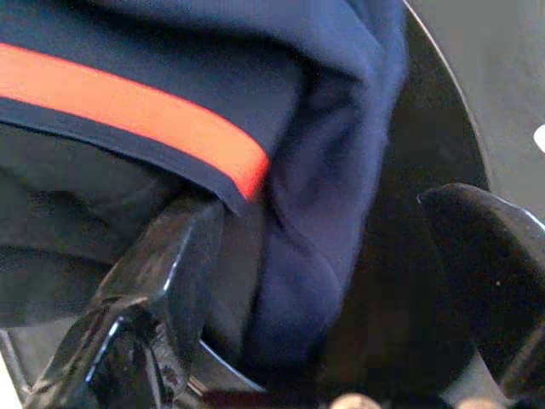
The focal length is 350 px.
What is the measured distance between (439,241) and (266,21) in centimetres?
7.3

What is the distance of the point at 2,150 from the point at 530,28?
0.369 metres

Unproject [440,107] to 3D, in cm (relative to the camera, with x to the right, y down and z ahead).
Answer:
(14.1, -8.0, 28.6)

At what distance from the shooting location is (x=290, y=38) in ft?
0.287

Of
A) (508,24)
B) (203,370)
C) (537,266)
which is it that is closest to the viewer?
(537,266)

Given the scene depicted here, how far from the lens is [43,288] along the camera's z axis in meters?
0.091

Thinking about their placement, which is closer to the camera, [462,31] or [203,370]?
[203,370]

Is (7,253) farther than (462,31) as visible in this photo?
No

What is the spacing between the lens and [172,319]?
0.062 metres

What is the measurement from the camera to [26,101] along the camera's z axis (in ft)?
0.238

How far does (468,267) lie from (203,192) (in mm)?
67

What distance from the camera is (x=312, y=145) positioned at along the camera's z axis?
0.119 meters

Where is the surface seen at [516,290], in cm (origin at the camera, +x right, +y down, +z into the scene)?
(4.7, 1.7, 6.6)

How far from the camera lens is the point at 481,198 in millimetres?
82

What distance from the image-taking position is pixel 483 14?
0.947 ft

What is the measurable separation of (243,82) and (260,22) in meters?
0.015

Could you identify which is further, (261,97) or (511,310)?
(261,97)

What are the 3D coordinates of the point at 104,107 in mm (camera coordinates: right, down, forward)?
(-38, -22, 77)

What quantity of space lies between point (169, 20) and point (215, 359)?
9.8 cm

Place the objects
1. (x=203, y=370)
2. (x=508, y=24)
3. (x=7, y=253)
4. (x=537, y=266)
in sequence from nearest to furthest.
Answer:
1. (x=537, y=266)
2. (x=7, y=253)
3. (x=203, y=370)
4. (x=508, y=24)

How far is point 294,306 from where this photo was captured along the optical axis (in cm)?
12.8

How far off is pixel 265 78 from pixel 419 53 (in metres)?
0.235

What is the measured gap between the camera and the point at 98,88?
7.7 centimetres
